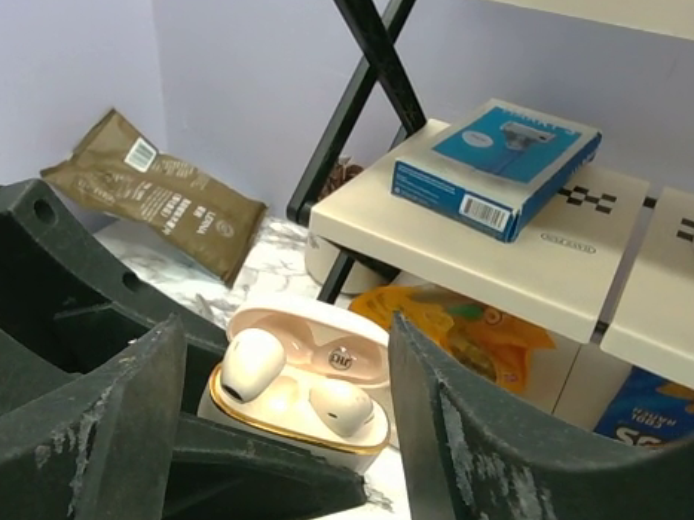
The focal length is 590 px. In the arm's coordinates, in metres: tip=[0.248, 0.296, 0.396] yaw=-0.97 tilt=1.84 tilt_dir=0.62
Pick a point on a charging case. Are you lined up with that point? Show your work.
Charging case: pixel (329, 342)
Where the gripper would land if it went straight down: (284, 363)
Gap right in the picture: about 0.013 m
Gap up in the picture: about 0.015 m
Picture right, in the arm's axes = (cos(yaw), sin(yaw)) = (cos(-0.97), sin(-0.97)) = (0.565, -0.825)
Picture up, in the arm's axes = (-sin(yaw), cos(yaw)) = (0.825, 0.565)
Move = gap right * picture right + gap up * picture up = 0.013 * (0.565, -0.825) + 0.015 * (0.825, 0.565) = (0.020, -0.002) m
Goal = tip + move = (0.248, 0.296) + (0.020, -0.002) = (0.268, 0.294) m
Distance to move = sqrt(0.020^2 + (-0.002)^2) = 0.02010 m
Lined up (within 0.02 m)? 0.02010 >= 0.02, so no
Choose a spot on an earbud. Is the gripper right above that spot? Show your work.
Earbud: pixel (253, 361)
Where the gripper would land if it went straight down: (284, 363)
Gap right in the picture: about -0.007 m
Gap up in the picture: about -0.005 m
Picture right, in the arm's axes = (cos(yaw), sin(yaw)) = (cos(-0.97), sin(-0.97)) = (0.565, -0.825)
Picture up, in the arm's axes = (-sin(yaw), cos(yaw)) = (0.825, 0.565)
Move = gap right * picture right + gap up * picture up = -0.007 * (0.565, -0.825) + (-0.005) * (0.825, 0.565) = (-0.008, 0.003) m
Goal = tip + move = (0.248, 0.296) + (-0.008, 0.003) = (0.240, 0.299) m
Distance to move = sqrt((-0.008)^2 + 0.003^2) = 0.009 m
Lined up (within 0.02 m)? 0.009 < 0.02, so yes
